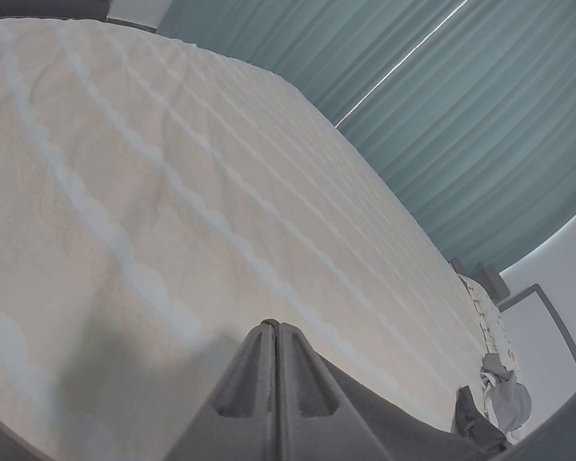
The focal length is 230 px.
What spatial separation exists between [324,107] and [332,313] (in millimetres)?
1360

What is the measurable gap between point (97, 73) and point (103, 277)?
0.773 feet

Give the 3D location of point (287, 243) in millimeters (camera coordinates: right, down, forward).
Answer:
(0, 13, 234)

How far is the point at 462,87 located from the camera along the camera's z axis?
0.933m

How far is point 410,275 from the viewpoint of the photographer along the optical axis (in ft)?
1.569

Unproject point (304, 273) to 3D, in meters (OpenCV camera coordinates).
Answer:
(0.017, 0.043, 0.226)

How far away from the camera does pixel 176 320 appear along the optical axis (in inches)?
4.65

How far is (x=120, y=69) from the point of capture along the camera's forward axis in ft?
0.638

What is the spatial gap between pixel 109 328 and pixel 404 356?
12.91 inches

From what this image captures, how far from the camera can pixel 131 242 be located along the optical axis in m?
0.120

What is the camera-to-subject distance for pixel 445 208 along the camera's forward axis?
1.315 meters

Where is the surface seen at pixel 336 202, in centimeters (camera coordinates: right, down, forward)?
(8.8, -4.9, 40.4)

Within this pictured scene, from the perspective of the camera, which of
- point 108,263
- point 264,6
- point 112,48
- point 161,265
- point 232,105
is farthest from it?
point 264,6

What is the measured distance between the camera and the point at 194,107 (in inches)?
10.35

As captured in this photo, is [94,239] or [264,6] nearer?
[94,239]

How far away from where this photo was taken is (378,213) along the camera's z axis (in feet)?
1.920

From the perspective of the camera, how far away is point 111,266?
103 mm

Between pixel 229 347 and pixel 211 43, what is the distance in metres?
1.893

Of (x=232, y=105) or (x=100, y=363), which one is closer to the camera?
(x=100, y=363)

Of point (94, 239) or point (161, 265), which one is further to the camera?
point (161, 265)

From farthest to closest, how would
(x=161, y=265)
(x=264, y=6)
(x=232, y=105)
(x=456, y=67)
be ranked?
(x=264, y=6), (x=456, y=67), (x=232, y=105), (x=161, y=265)

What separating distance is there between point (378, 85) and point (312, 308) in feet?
4.498

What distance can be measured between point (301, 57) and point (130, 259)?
151.1 cm
